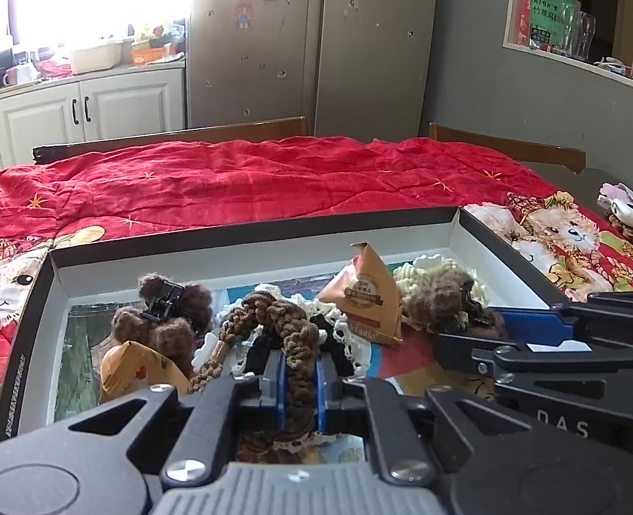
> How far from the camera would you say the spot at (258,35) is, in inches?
Looks like 43.5 in.
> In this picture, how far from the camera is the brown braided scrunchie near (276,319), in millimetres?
Approximately 156 mm.
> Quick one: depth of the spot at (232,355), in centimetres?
15.8 cm from the camera.
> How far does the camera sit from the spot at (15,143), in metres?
It's 1.240 m away.
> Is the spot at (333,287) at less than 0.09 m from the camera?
no
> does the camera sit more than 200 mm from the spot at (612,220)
yes
